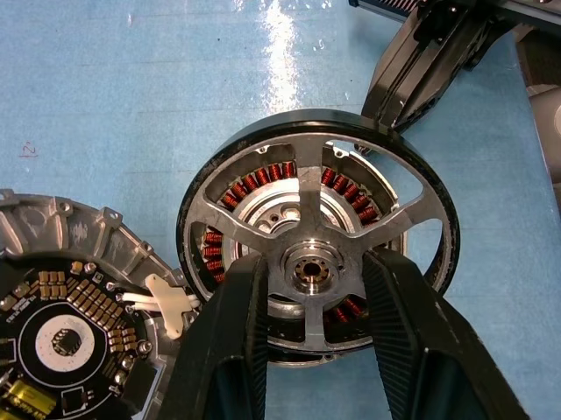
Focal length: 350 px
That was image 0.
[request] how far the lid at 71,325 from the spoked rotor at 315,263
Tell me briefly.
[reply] Roughly 7.2 cm.
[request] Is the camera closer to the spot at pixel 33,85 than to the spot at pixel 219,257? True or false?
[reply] False
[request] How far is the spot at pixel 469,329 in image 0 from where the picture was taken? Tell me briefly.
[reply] Around 6.5 cm.
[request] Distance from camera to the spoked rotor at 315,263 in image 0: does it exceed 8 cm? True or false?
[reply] True
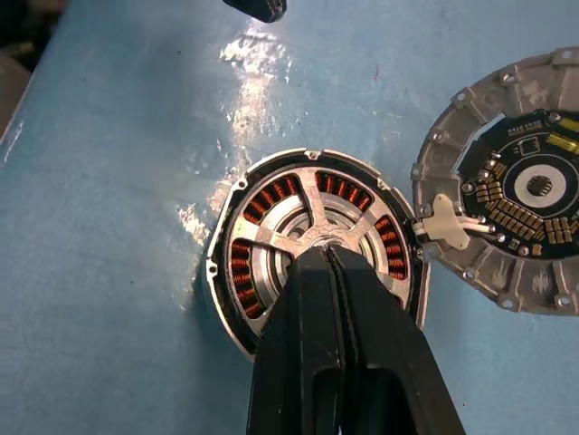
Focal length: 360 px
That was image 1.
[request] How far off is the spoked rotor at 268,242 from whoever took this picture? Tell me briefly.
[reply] The depth is 12.4 cm.
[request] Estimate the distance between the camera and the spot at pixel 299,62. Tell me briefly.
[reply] Looks like 21.4 cm.
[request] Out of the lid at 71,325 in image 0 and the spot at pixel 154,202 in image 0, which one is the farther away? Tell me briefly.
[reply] The spot at pixel 154,202 in image 0 lies farther out.
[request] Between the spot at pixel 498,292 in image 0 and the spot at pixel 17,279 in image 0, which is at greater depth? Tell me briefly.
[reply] It's the spot at pixel 498,292 in image 0.
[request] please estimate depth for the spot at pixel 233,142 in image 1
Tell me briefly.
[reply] It's roughly 18.6 cm from the lens.
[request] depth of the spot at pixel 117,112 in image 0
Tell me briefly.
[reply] Approximately 19.0 cm.
